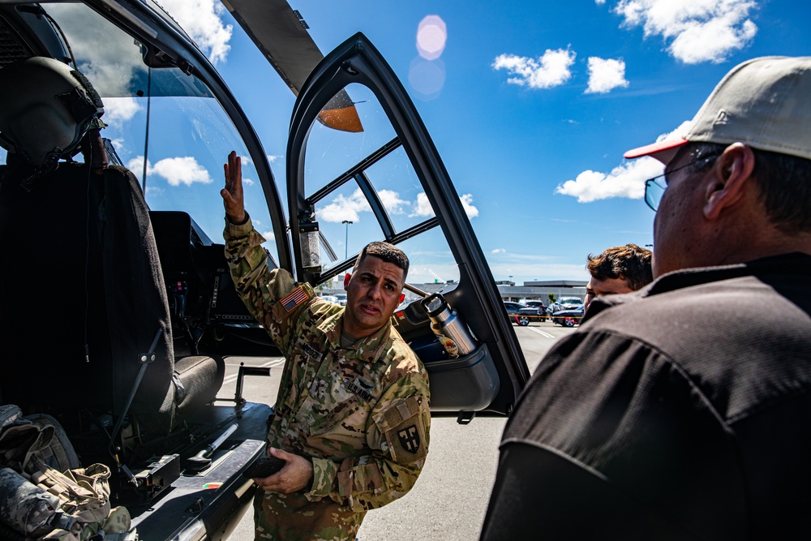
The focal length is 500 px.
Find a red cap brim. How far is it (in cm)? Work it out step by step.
Location: (658, 150)
Edges: (624, 156), (688, 142)
Span in the image = √((688 - 624)² + (156 - 142)²) = 66 px
Actual span ≈ 7.0 cm
Depth = focal length × actual span / span in the image = 500 × 7.0 / 66 = 53.0 cm
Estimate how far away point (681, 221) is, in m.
0.49
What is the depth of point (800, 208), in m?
0.44
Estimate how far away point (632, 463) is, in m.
0.37
